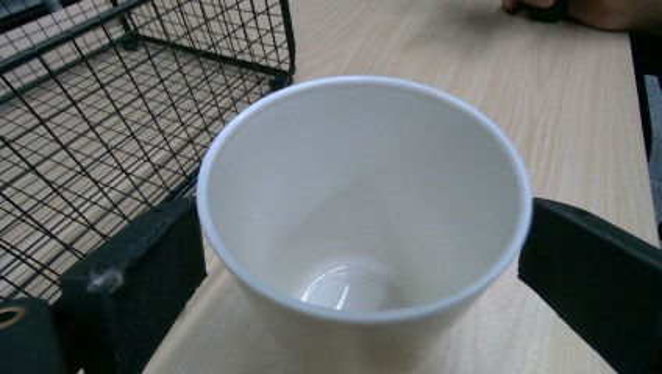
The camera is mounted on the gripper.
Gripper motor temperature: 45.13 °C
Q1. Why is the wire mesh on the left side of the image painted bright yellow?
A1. The wire mesh on the left is black, not bright yellow.

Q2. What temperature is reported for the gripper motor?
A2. 45.13 °C

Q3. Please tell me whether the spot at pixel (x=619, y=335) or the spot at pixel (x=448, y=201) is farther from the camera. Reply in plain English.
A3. My answer is the spot at pixel (x=448, y=201).

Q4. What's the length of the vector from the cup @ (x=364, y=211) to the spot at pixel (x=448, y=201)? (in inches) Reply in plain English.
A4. About 1.5 inches apart.

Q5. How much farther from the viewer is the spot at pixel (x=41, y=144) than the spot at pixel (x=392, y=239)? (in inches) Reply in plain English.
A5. About 4.0 inches further away.

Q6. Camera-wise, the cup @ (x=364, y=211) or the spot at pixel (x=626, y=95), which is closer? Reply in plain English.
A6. Looks like the cup @ (x=364, y=211).

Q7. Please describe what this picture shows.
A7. A white cup is positioned between the dark jaws of a gripper above a light wood-grain table, with a black wire basket to the left and part of a person's arm or hand at the upper right.

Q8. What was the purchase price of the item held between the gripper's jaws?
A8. The purchase price cannot be determined from the photo.

